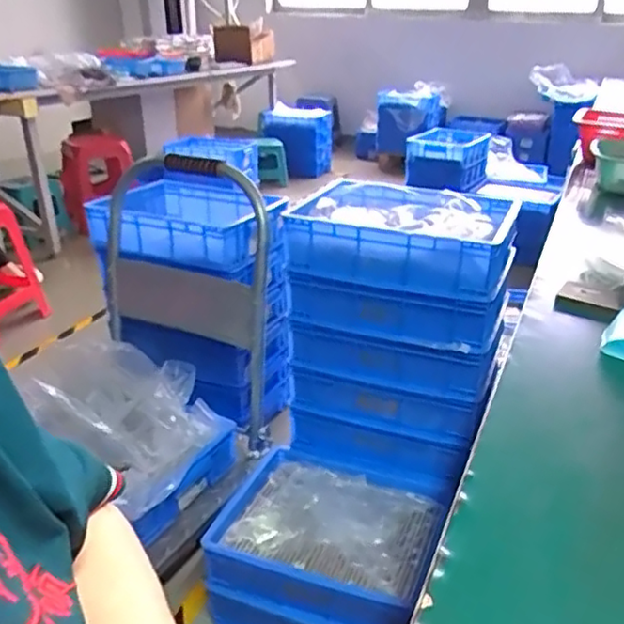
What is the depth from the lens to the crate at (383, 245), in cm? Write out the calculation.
Opposite edges: (283, 221), (511, 251)
True span across the view: about 45.2 cm
Span in pixels = sqrt((511 - 283)^2 + (251 - 221)^2) = 230 px
Focal length: about 630 px
Depth = focal length * true span / span in pixels = 630 * 45.2 / 230 = 123.8 cm
